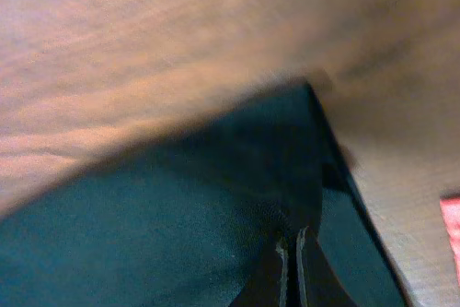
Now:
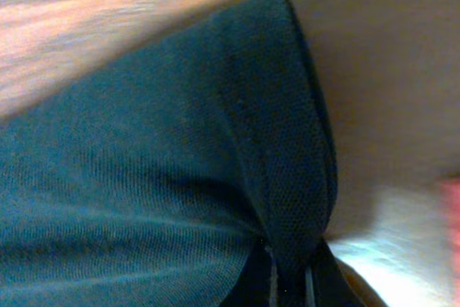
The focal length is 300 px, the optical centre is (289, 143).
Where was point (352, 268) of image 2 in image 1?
[390, 253]
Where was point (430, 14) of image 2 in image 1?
[427, 111]
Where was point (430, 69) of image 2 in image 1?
[429, 138]
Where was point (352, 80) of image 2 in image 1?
[388, 143]
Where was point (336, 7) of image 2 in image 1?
[378, 107]
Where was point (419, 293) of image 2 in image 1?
[432, 269]
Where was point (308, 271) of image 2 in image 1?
on the gripper
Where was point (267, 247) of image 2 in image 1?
on the gripper
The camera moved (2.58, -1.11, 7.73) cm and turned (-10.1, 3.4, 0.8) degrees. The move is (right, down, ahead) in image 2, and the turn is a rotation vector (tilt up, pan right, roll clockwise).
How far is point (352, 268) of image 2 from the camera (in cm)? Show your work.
Same point in image 1: (390, 253)
Lens distortion: small
Without the rotation = (390, 253) rotated by (10.1, -3.4, -0.8) degrees = (367, 194)
Parallax in y = 194 − 268 = -74 px
Pixels from centre = 194 − 143 = 51 px
Depth = (focal length × move down − pixels from centre × move ahead) ÷ parallax = (300 × (-1.11) − 51 × 7.73) ÷ (-74) = (-333 − 394.23) ÷ (-74) = -727.23 ÷ (-74) = 9.8 cm
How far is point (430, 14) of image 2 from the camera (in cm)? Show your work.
Same point in image 1: (427, 111)
Lens distortion: small
Without the rotation = (427, 111) rotated by (10.1, -3.4, -0.8) degrees = (410, 56)
Parallax in y = 56 − 14 = 42 px
Pixels from centre = 56 − 143 = -87 px
Depth = (focal length × move down − pixels from centre × move ahead) ÷ parallax = (300 × (-1.11) − (-87) × 7.73) ÷ 42 = (-333 − (-672.51)) ÷ 42 = 339.51 ÷ 42 = 8.1 cm
